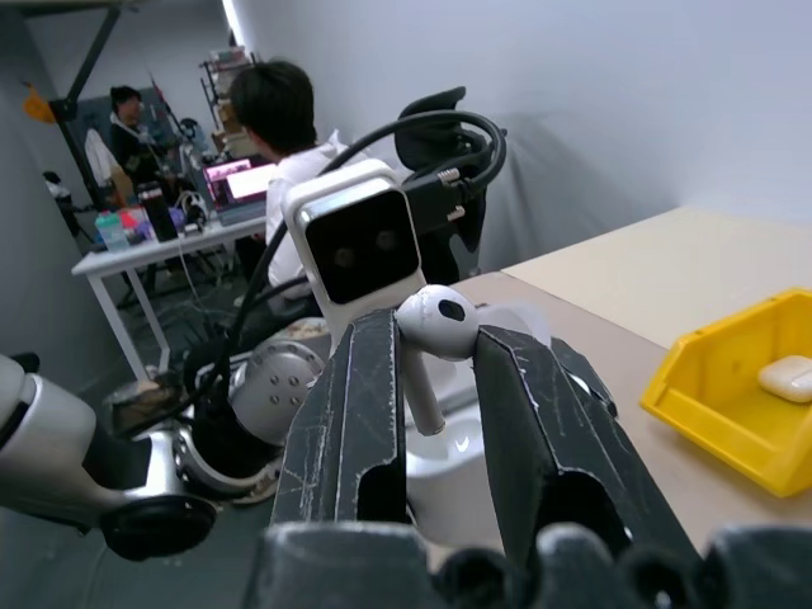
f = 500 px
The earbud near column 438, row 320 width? 16 mm
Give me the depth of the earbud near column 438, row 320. 95 mm
